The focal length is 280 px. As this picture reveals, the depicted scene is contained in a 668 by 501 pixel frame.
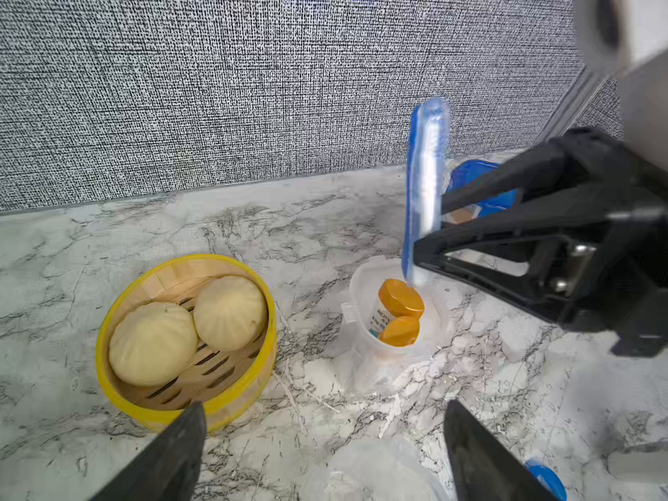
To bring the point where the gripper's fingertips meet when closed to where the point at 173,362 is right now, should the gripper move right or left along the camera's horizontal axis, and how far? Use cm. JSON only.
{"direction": "left", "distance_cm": 14.4}

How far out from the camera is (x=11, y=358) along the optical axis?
0.265 meters

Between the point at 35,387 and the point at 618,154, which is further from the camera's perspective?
the point at 35,387

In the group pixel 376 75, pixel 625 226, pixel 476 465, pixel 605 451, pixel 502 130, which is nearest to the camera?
pixel 476 465

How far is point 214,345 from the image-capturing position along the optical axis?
270 mm

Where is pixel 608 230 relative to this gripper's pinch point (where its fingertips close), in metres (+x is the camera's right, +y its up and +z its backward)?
(0.110, 0.059, -0.020)

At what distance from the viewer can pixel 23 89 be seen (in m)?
0.344

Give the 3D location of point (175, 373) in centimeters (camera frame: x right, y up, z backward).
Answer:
(-14.9, -10.8, -25.4)

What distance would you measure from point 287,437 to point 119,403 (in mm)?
149

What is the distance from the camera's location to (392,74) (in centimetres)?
48.8

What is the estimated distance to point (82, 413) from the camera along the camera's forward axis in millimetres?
251

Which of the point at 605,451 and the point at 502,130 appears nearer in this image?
the point at 605,451

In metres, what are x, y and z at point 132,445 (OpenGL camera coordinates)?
(-0.185, -0.168, -0.244)

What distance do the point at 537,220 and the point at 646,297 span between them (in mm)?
44

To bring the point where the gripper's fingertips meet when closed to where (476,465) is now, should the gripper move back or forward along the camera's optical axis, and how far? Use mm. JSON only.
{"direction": "back", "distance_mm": 26}

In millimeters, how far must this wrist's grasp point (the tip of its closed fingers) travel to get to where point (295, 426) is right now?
216

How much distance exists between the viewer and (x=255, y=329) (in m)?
0.279

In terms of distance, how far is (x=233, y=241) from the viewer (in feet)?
1.303

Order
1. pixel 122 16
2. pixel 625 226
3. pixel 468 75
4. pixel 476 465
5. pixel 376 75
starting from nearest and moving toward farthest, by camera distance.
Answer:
pixel 476 465, pixel 625 226, pixel 122 16, pixel 376 75, pixel 468 75

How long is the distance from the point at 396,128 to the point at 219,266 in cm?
43.1

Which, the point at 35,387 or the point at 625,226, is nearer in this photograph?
the point at 625,226

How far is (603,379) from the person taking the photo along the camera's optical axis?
0.362 m

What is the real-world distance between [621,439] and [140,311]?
52.0cm

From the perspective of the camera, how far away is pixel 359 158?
573 mm

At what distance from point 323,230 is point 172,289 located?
0.738 ft

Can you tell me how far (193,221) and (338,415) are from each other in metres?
0.317

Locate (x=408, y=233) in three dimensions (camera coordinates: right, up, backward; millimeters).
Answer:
(42, 9, -165)
